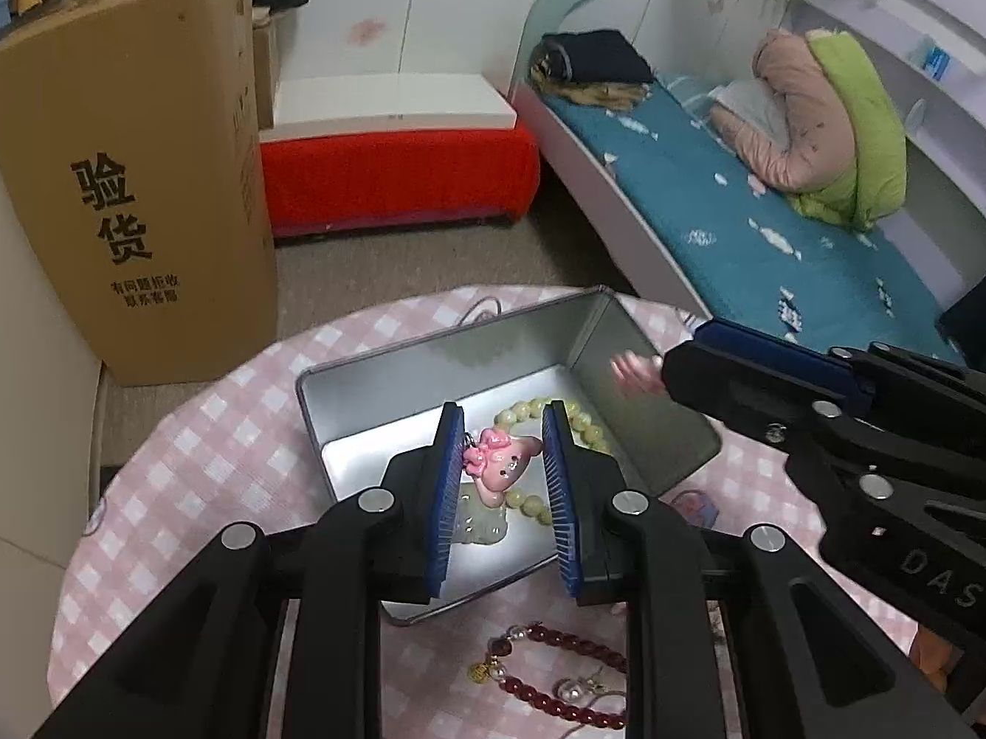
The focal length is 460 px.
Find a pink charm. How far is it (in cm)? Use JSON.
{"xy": [498, 461], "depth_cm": 12.4}
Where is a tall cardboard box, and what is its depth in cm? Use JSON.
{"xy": [150, 188], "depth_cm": 53.7}
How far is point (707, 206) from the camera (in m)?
1.017
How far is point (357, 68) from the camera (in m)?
1.206
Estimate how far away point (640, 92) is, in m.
1.296
